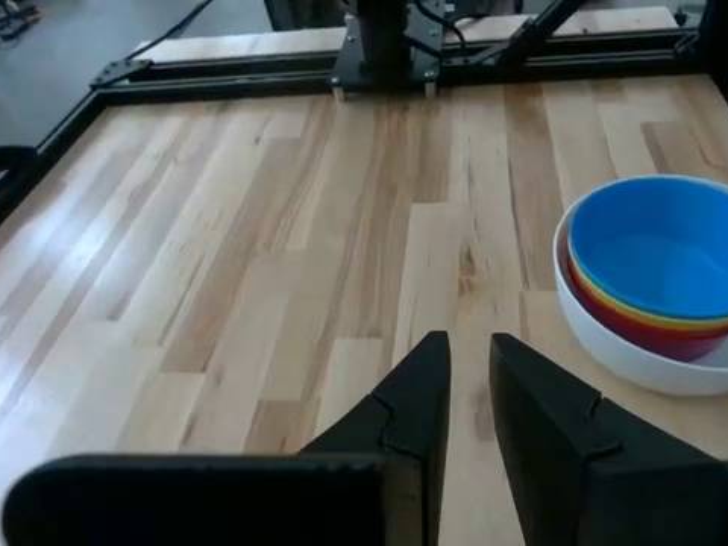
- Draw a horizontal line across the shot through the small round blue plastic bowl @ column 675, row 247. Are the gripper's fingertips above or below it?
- below
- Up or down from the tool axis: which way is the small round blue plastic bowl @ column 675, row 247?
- down
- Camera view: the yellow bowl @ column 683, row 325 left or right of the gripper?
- right
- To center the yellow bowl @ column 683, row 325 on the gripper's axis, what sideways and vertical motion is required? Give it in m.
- 0.128 m right, 0.058 m down
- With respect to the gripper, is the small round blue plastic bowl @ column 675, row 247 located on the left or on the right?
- right
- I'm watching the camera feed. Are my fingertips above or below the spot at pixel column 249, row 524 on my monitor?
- above
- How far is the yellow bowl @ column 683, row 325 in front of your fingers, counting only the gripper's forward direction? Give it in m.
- 0.142 m
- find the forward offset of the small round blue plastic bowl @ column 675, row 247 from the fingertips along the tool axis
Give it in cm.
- 23.6 cm
